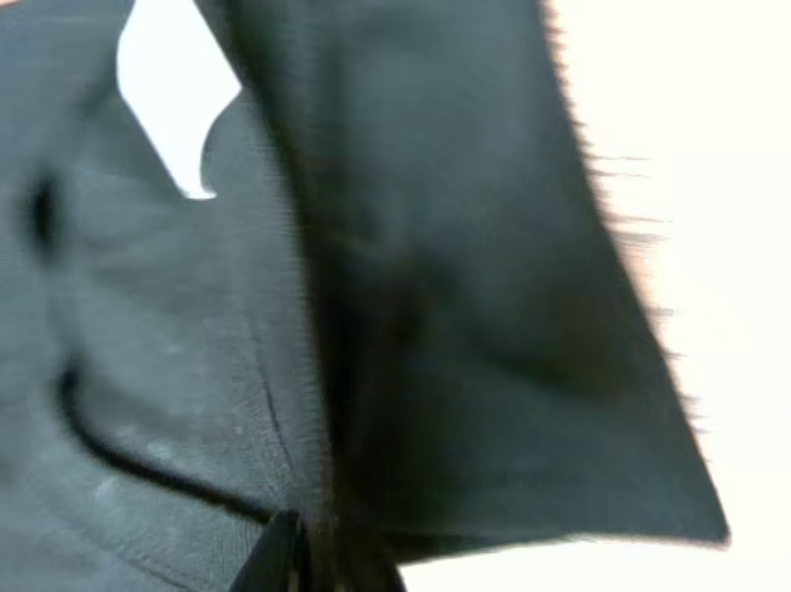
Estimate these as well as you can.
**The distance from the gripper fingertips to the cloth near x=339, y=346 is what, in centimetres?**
8.7 cm

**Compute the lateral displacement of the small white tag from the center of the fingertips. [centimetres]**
Left 4.5 cm

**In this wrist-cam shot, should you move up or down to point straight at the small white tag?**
Up

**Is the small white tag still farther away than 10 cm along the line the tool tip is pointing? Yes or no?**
Yes

